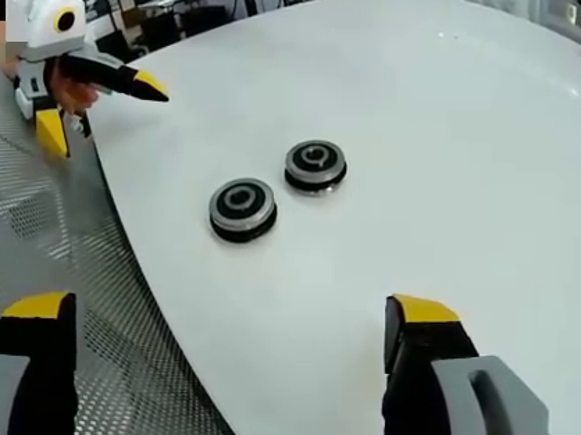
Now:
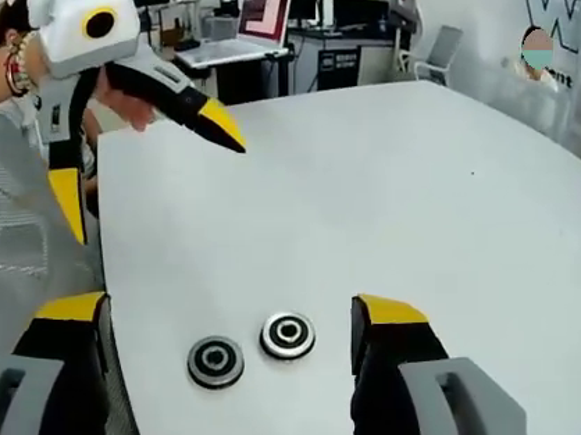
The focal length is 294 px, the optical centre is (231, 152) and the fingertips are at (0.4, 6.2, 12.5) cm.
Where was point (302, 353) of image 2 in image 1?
[335, 179]
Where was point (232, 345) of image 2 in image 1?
[257, 183]
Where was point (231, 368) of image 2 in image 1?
[261, 206]
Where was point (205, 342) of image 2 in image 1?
[225, 188]
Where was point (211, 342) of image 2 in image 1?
[233, 185]
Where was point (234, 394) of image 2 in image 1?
[268, 243]
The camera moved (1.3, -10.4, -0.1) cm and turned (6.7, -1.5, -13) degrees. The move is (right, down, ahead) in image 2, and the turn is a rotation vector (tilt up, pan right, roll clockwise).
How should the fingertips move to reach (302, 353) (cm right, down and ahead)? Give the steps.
Match in image 1: (335, 179)
Lens distortion: too large to triangulate
Depth by eye ≈ 18.6 cm
Right of the camera ≈ 5.5 cm
Down from the camera ≈ 15.7 cm
From the fingertips = (right, down, depth) - fingertips = (5.5, 15.7, 18.6) - (0.4, 6.2, 12.5) = (5.1, 9.5, 6.1) cm
Is that point where the fingertips would close? no
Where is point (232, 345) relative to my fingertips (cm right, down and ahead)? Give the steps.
Match in image 1: (257, 183)
Lens distortion: too large to triangulate
Depth by eye ≈ 19.4 cm
Right of the camera ≈ 0.1 cm
Down from the camera ≈ 15.0 cm
From the fingertips = (right, down, depth) - fingertips = (0.1, 15.0, 19.4) - (0.4, 6.2, 12.5) = (-0.3, 8.8, 6.9) cm
Is that point where the fingertips would close? no
